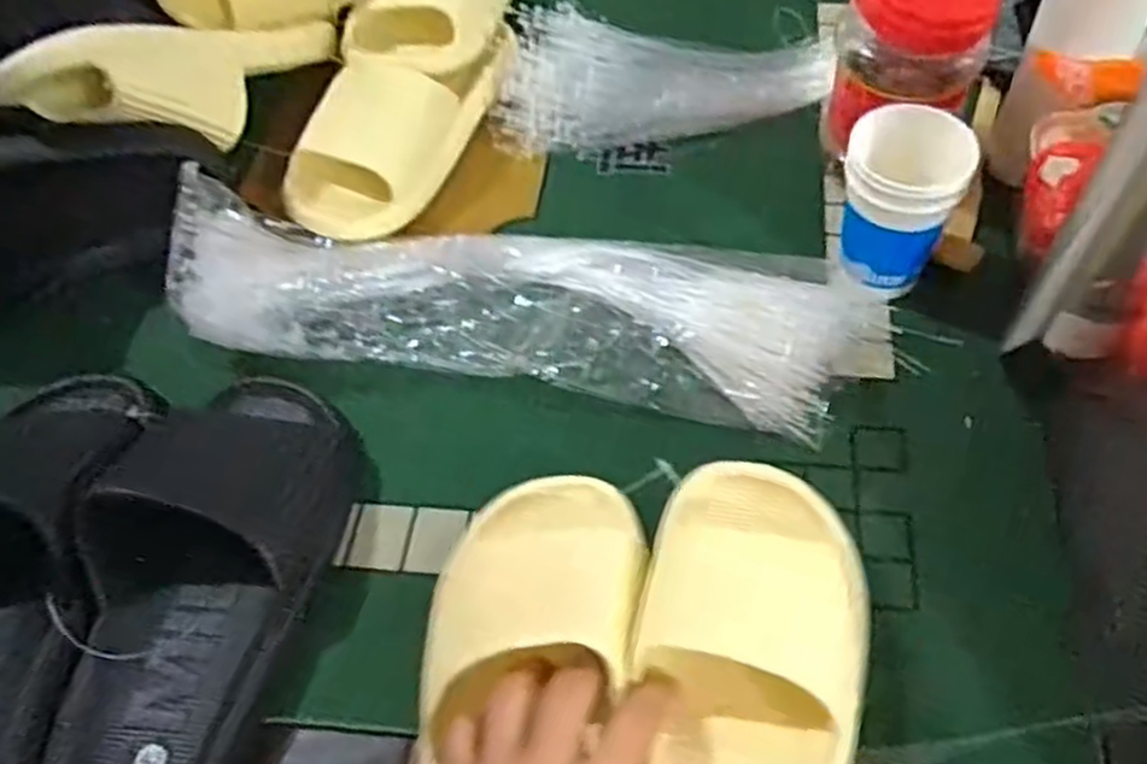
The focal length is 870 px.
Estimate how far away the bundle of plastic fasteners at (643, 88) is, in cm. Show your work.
Edges: (511, 53), (826, 96)
Physical size ≈ 24.3 cm
Size in pixels = √((826 − 511)² + (96 − 53)²) = 318 px
Distance = focal length × physical size / size in pixels = 870 × 24.3 / 318 = 66.5 cm
